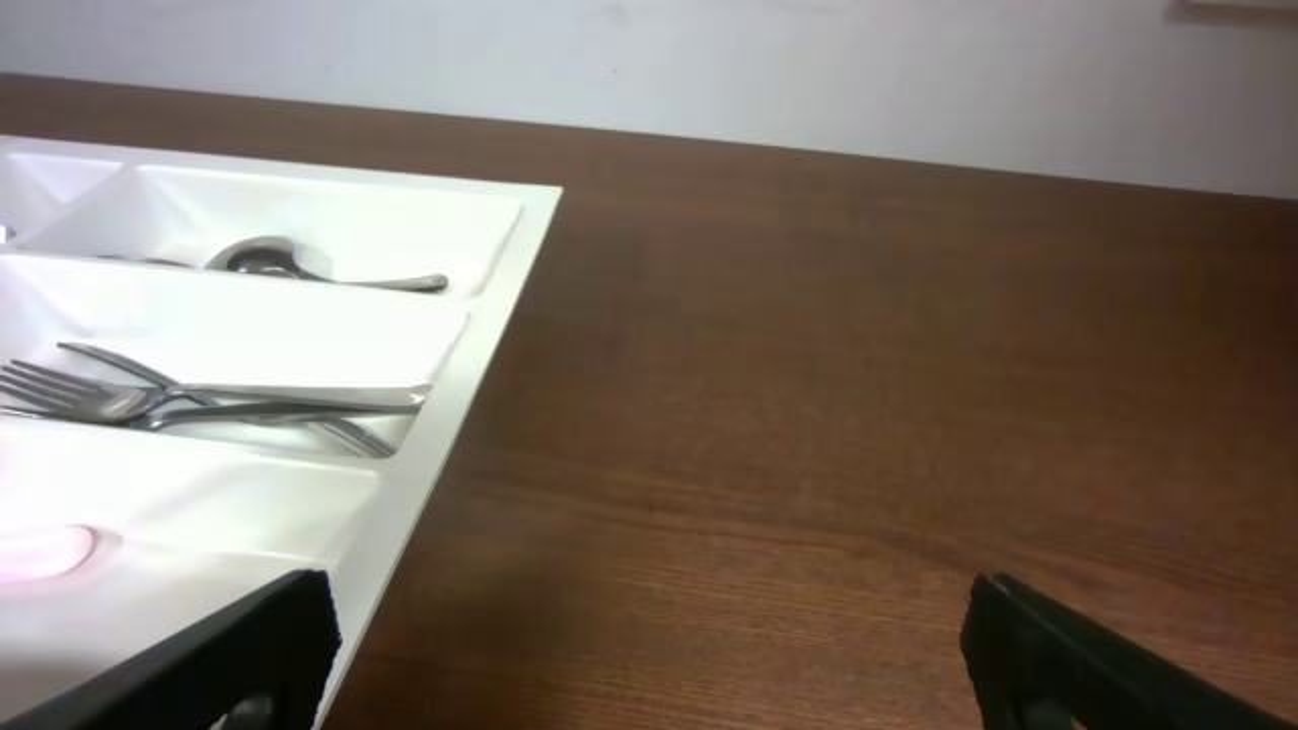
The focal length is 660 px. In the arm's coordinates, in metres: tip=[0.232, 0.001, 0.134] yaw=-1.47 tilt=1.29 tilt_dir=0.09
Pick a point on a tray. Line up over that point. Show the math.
Tray: at (433, 463)
Going straight down, the gripper lands: below the picture
Offset right in the picture ≈ -0.070 m
Offset up in the picture ≈ 0.104 m
Picture right, in the arm's axes = (cos(yaw), sin(yaw)) = (cos(-1.47), sin(-1.47)) = (0.101, -0.995)
Picture up, in the arm's axes = (-sin(yaw), cos(yaw)) = (0.995, 0.101)
Move = offset right · picture right + offset up · picture up = -0.070 · (0.101, -0.995) + 0.104 · (0.995, 0.101) = (0.096, 0.080) m
New position = tip + move = (0.232, 0.001) + (0.096, 0.080) = (0.328, 0.081) m
Length of the move = √(0.096² + 0.080²) = 0.125 m
Lined up before the move (within 0.02 m)? 0.125 ≥ 0.02, so no
